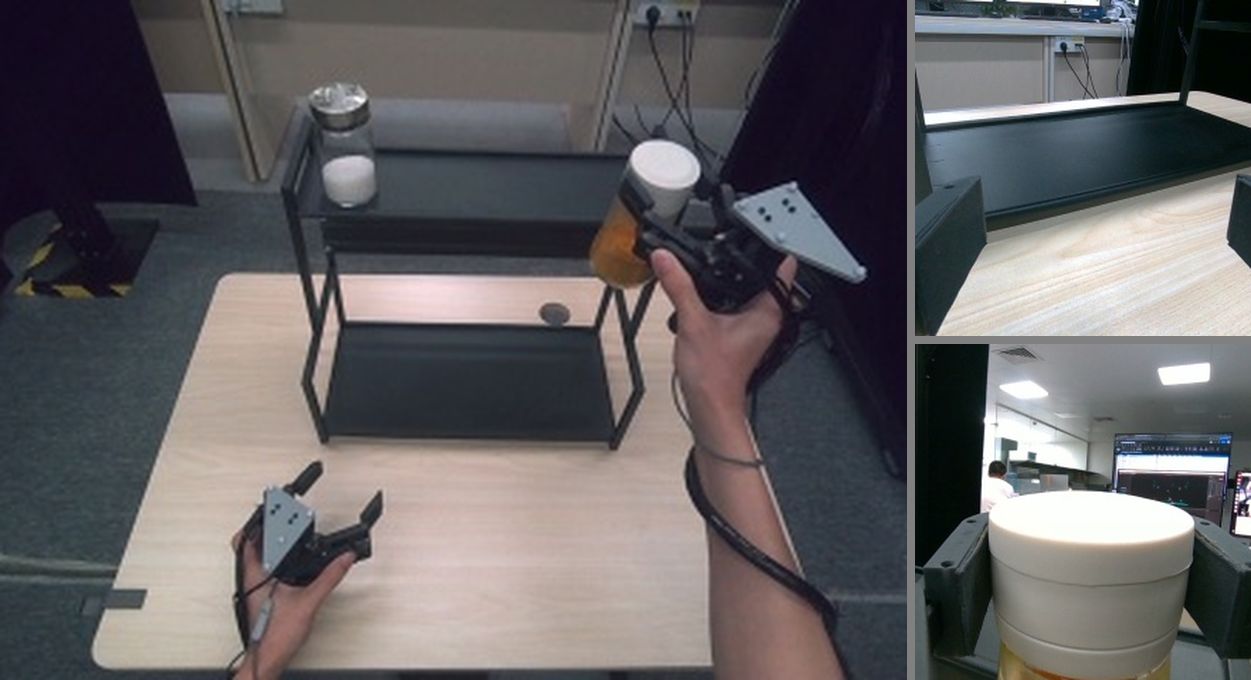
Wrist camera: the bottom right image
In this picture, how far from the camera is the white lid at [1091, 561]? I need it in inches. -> 2.6 in
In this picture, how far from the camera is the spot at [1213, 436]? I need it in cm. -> 409.7 cm
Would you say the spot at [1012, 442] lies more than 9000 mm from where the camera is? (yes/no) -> no
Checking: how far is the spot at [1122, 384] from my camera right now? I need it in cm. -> 398.5 cm
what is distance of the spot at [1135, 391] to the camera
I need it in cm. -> 420.1 cm
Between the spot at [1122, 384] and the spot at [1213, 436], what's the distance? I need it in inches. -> 52.7 in
